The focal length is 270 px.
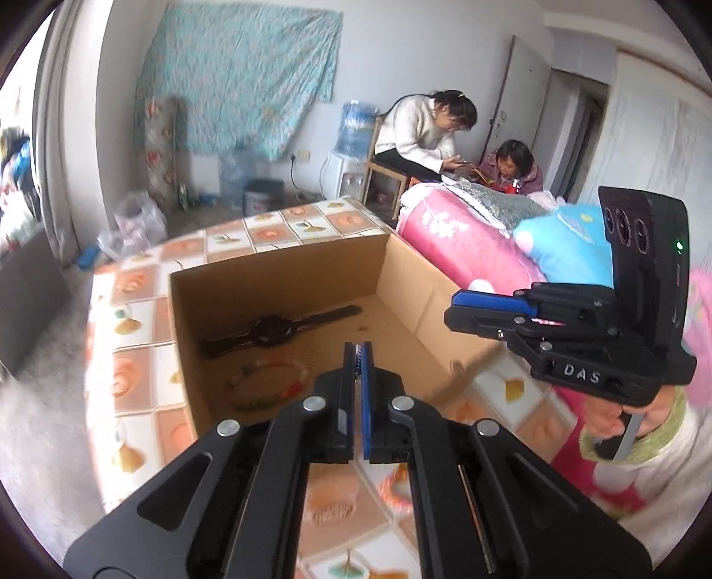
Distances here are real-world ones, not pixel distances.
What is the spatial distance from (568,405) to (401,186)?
4.602 feet

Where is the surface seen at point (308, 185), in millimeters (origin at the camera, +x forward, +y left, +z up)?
(1940, 373, 734)

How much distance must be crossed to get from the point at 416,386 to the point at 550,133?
12.098ft

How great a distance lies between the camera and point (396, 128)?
134.7 cm

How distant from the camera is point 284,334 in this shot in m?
0.331

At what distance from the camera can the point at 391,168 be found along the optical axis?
148.7 centimetres

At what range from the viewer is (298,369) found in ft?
1.010

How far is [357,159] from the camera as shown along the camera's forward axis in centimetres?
171.1

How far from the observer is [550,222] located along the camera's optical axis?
52.7cm

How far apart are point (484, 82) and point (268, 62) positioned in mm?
1846

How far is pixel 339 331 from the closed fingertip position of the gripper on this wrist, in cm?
24.3

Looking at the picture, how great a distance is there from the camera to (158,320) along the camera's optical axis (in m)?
0.313

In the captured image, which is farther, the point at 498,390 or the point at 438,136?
the point at 438,136

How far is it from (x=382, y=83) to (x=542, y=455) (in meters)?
2.148

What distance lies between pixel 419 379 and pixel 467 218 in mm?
536

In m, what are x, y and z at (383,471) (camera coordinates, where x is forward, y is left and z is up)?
(0.227, -0.025, -0.189)

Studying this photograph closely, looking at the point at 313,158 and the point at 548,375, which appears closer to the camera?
the point at 548,375

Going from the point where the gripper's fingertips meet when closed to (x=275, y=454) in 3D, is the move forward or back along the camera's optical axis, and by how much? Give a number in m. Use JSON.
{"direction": "back", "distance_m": 0.074}

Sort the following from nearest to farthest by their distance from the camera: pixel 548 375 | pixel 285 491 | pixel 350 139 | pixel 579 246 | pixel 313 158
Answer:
pixel 285 491
pixel 548 375
pixel 579 246
pixel 350 139
pixel 313 158

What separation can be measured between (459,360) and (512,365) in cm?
11.7

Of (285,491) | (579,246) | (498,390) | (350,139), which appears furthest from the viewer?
(350,139)

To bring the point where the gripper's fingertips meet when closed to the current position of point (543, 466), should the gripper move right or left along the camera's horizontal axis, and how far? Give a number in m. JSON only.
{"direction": "right", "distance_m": 0.049}

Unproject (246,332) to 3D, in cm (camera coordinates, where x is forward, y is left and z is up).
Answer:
(33.3, 14.7, -6.4)

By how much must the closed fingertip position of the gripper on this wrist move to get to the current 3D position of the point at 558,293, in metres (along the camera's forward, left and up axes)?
(0.022, -0.139, 0.028)

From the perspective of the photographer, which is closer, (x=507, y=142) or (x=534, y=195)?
(x=534, y=195)

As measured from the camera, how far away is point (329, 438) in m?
0.069

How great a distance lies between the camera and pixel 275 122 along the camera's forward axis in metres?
1.545
